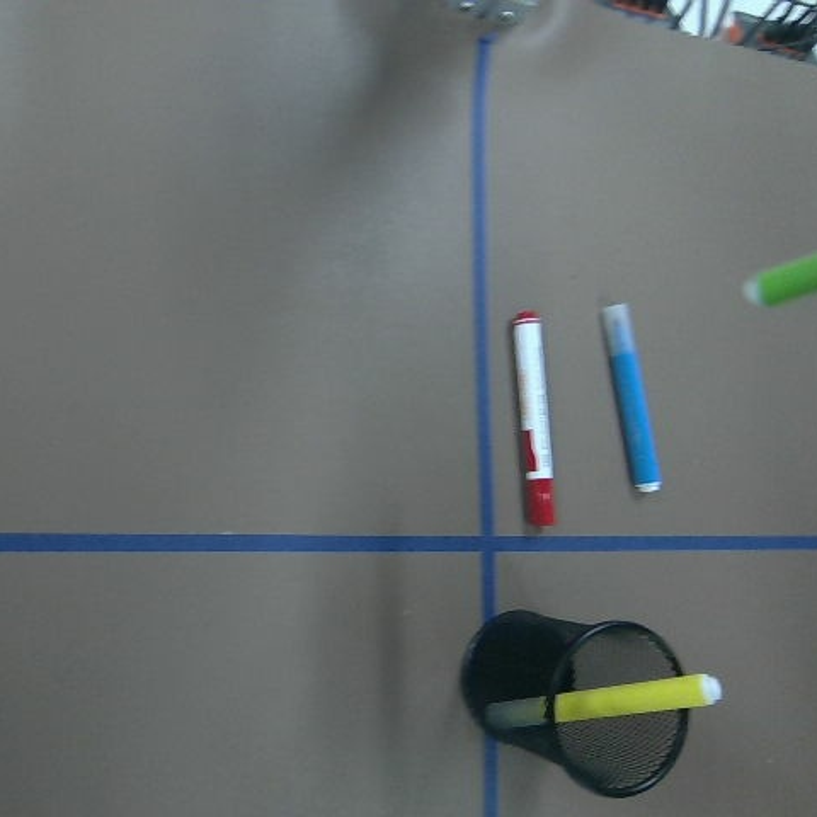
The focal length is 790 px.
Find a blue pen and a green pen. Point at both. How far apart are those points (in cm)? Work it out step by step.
Blue pen: pixel (613, 315), depth ≈ 56.2 cm
Green pen: pixel (795, 279), depth ≈ 25.8 cm
Difference across the image ≈ 6.8 cm
Depth difference = 56.2 − 25.8 = 30.4 cm
Straight-line distance = √(difference across the image² + depth difference²) = √(6.8² + 30.4²) = 31.2 cm
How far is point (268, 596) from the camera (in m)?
0.466
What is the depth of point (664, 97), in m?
0.612
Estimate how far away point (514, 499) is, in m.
0.525
